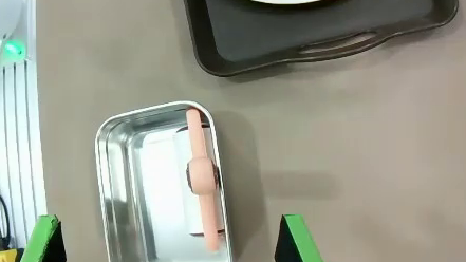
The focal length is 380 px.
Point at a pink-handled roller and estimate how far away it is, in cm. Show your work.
Location: (201, 166)
Edge pixels: (195, 109), (208, 248)
Size in the image = √((208 − 195)² + (248 − 109)²) = 140 px
Real size ≈ 12.7 cm
Depth = focal length × real size / size in the image = 380 × 12.7 / 140 = 34.5 cm
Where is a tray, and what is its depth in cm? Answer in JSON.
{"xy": [241, 36], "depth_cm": 36.3}
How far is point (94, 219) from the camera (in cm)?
40.9
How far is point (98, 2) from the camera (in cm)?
41.0
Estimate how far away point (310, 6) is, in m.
0.342
